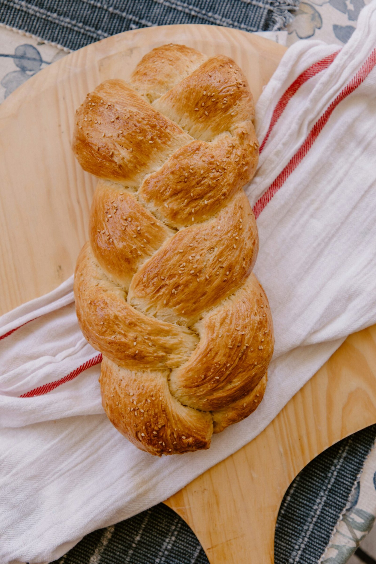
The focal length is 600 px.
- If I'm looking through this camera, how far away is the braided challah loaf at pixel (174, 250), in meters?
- Approximately 0.456m.
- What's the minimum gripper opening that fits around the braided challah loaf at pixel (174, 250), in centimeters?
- Best guess: 13.6cm.
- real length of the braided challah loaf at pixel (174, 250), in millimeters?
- 315mm end to end.
